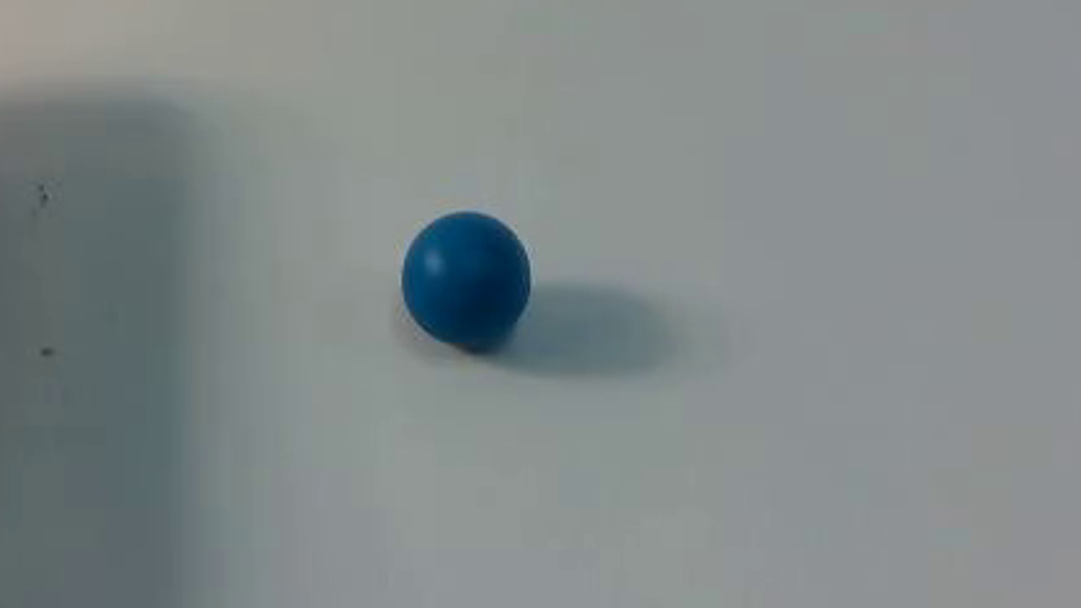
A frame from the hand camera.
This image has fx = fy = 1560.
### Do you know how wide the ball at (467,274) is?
Around 4.3 centimetres across.

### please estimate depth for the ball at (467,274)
The ball at (467,274) sits about 49.7 centimetres away.

